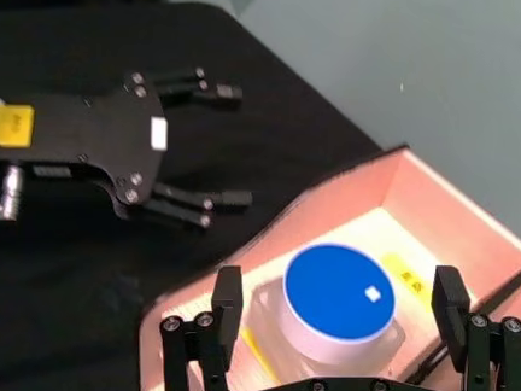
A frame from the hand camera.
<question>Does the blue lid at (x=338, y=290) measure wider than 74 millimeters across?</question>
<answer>nope</answer>
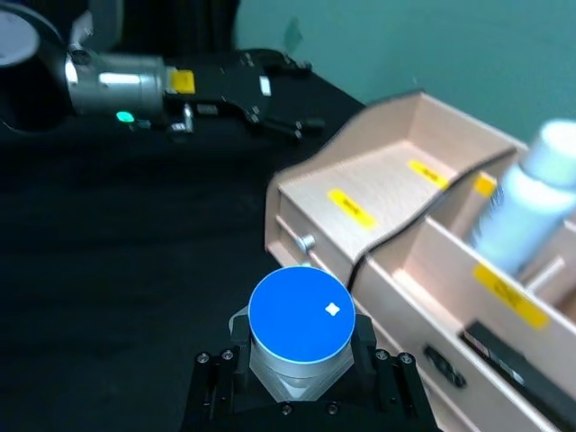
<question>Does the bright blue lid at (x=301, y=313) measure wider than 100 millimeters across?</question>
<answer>nope</answer>
